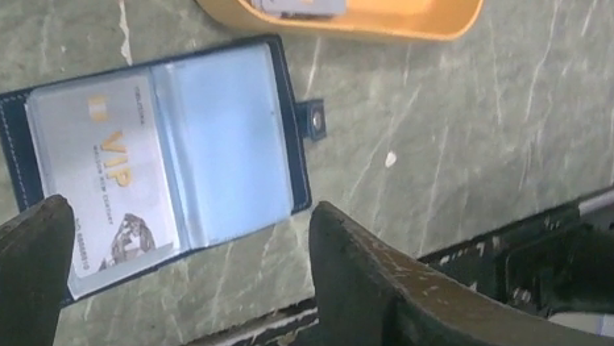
**Give the depth of the point at (94,286) relative to the camera. Measure in mm.**
260 mm.

**Give the depth of the holder @ (231,150) relative to the camera. Measure in mm.**
294 mm.

**Give the depth of the point at (251,278) relative to the camera. Measure in mm.**
327 mm.

**Give the depth of the point at (12,199) relative to the camera. Measure in mm.**
239 mm.

**Give the depth of the point at (398,104) relative to the camera. Measure in mm.**
385 mm.

**Give the depth of the point at (129,144) relative to the camera. Measure in mm.**
261 mm.

**Camera-wise, the point at (274,271) or the point at (532,167), which is closer?**
The point at (274,271).

